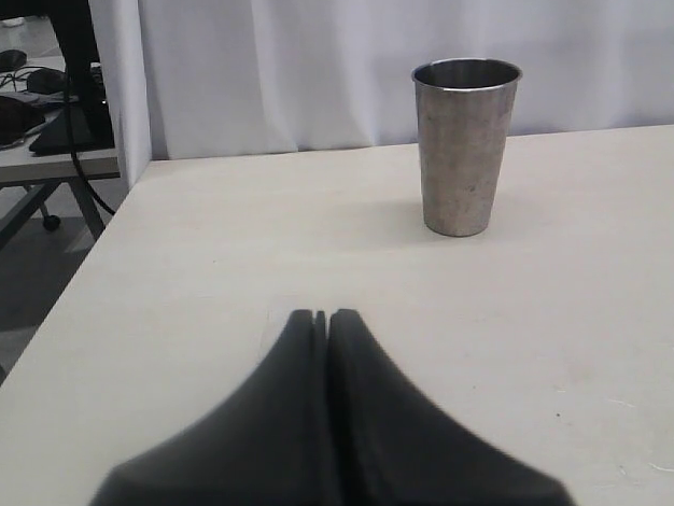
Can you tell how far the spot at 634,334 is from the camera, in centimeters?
About 37.9 cm.

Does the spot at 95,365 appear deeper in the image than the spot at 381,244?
no

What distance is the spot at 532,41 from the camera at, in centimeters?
Approximately 62.0 cm.

